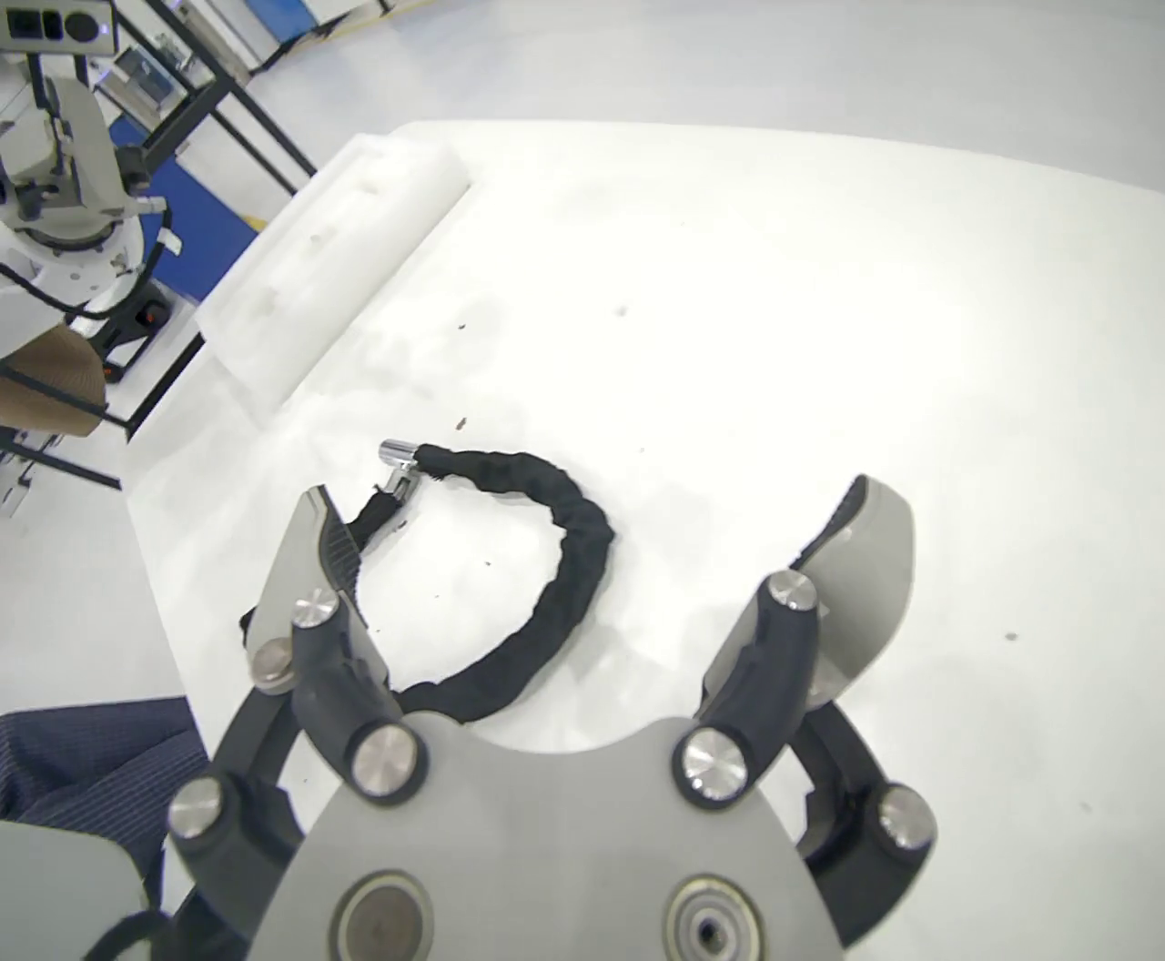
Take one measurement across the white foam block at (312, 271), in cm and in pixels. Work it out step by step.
True span ≈ 29.4 cm
Edges: (228, 370), (425, 142)
Apparent span = √((425 − 228)² + (370 − 142)²) = 301 px
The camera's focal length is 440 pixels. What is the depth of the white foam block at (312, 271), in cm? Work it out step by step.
Depth = focal length × true span ÷ apparent span = 440 × 29.4 ÷ 301 = 43.0 cm
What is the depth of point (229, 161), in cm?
318.0
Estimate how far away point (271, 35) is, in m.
3.642
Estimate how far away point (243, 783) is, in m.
0.068
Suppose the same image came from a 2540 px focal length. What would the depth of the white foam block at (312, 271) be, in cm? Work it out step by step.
Depth = focal length × true span ÷ apparent span = 2540 × 29.4 ÷ 301 = 248.1 cm
